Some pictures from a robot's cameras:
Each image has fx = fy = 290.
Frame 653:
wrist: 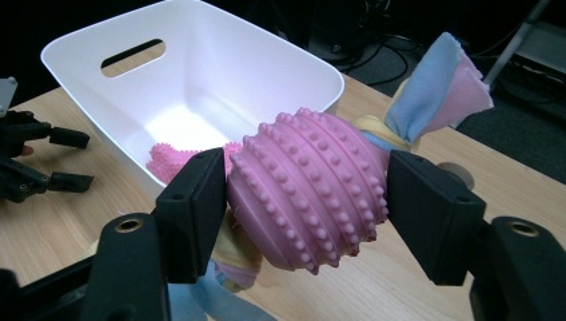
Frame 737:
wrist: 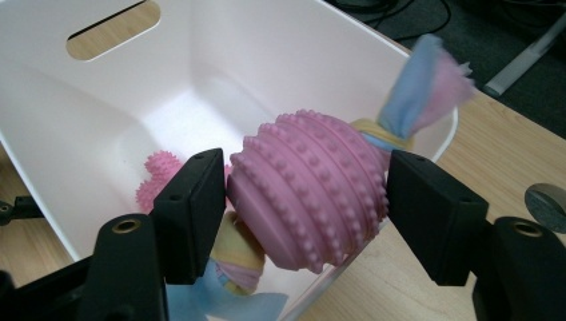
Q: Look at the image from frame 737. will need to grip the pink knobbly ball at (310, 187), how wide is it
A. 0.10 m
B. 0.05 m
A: B
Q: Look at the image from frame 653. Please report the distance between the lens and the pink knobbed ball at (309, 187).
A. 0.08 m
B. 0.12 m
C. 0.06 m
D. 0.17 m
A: A
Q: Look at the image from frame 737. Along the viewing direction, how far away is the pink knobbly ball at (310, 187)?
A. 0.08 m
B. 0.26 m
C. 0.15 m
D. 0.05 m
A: A
